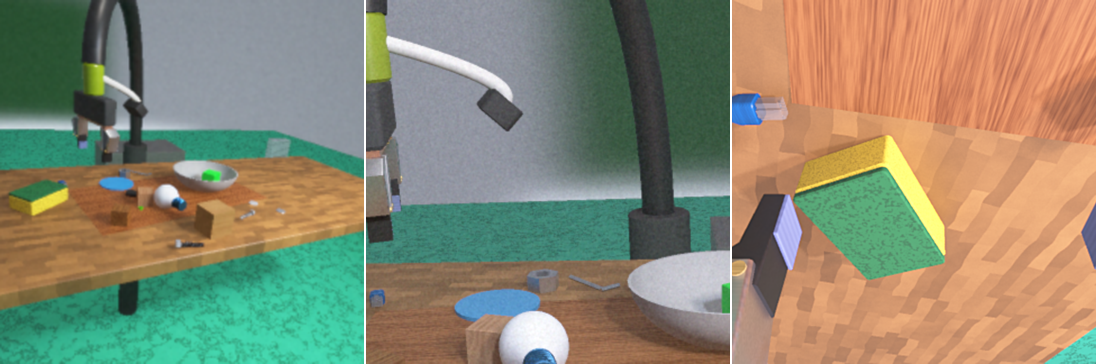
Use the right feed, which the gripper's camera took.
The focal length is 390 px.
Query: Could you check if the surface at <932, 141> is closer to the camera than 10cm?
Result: No.
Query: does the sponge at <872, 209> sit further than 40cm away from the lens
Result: No.
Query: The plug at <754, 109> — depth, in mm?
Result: 227mm.
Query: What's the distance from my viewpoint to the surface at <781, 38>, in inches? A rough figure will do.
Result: 8in.
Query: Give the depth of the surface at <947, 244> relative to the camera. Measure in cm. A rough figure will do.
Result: 33cm.
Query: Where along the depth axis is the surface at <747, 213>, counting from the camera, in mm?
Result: 312mm.
